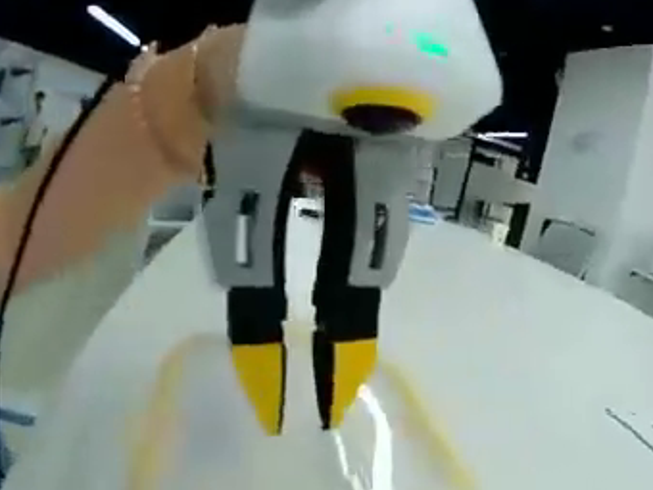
**Question:** So how far away from us is the point at x=266, y=487 in this picture in cm? Use a full sentence.
**Answer:** The distance from the camera to the point at x=266, y=487 is 22.3 centimeters.

**Question:** The point at x=411, y=364 from the point at x=183, y=352, distance in cm? Use a full sentence.
**Answer:** A straight line from the point at x=411, y=364 to the point at x=183, y=352 would be 24.4 centimeters long.

**Question:** I'd like the distance from the camera to the point at x=183, y=352. Answer in cm. Use a full sentence.
**Answer:** Relative to the camera, the point at x=183, y=352 sits at a depth of 38.4 centimeters.

**Question:** how far away is the point at x=198, y=369 from the camera in this shot
Answer in cm. Use a full sentence.
**Answer:** The distance between the lens and the point at x=198, y=369 is 35.4 centimeters.

**Question:** Which is farther out, the point at x=275, y=223 or the point at x=411, y=364? Use a full sentence.
**Answer:** Ranking the point at x=275, y=223 and the point at x=411, y=364 by depth, the farther comes out as the point at x=411, y=364.

**Question:** How far from the camera would you say the point at x=436, y=54 is in cm? Use a full sentence.
**Answer:** The point at x=436, y=54 lies at roughly 8.3 centimeters from the camera.

**Question:** Looking at this photo, what's the depth of the point at x=406, y=168 in cm? Use a full sentence.
**Answer:** The camera sees the point at x=406, y=168 at a depth of 15.6 centimeters.

